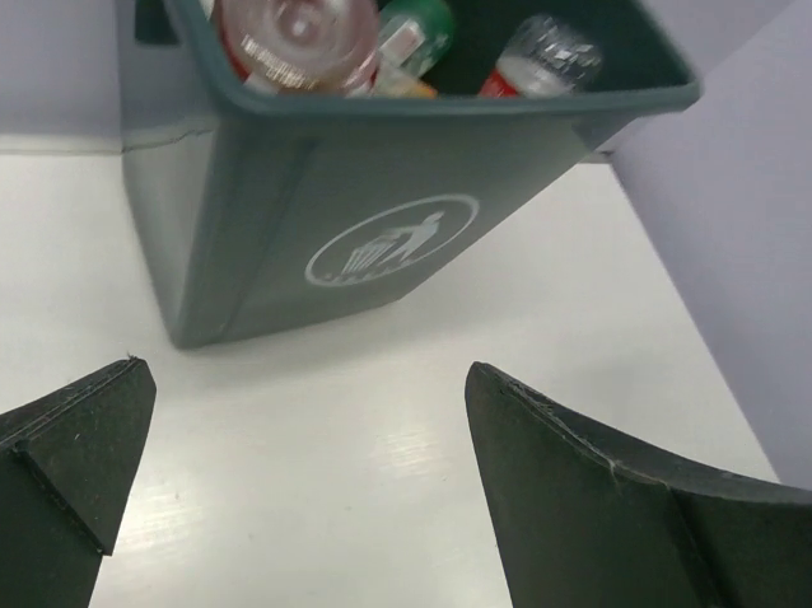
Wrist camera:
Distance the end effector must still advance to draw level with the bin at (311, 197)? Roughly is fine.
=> 14 centimeters forward.
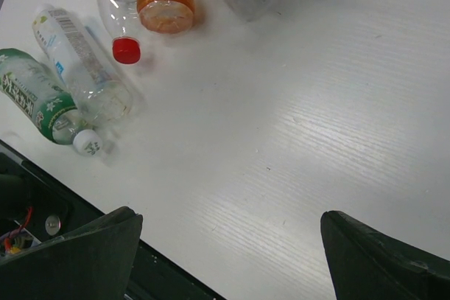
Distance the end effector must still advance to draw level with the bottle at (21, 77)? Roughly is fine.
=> 28 centimeters forward.
